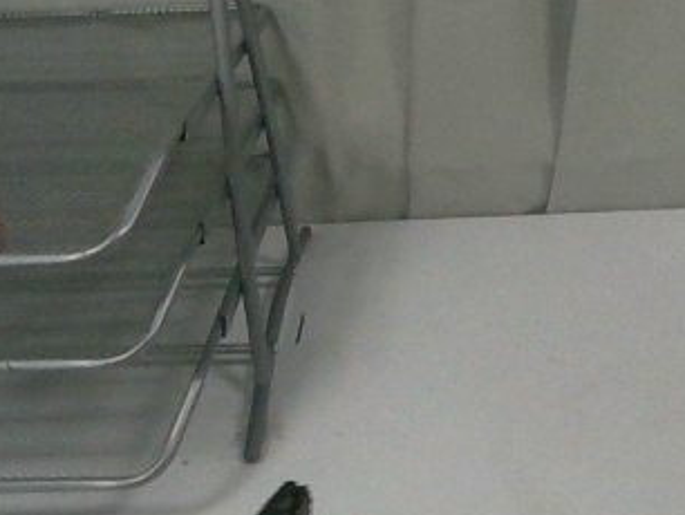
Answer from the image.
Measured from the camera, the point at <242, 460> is 0.520 metres away.
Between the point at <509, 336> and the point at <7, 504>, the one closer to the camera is the point at <7, 504>.
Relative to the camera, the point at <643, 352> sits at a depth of 0.587 metres.
